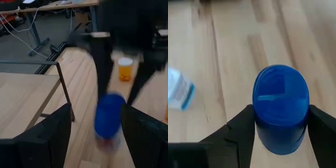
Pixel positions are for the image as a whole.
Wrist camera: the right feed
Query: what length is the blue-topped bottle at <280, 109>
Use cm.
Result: My estimate is 6.5 cm.
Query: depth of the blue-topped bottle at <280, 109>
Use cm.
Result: The camera is 8.9 cm from the blue-topped bottle at <280, 109>.
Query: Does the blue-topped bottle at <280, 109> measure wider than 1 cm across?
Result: Yes
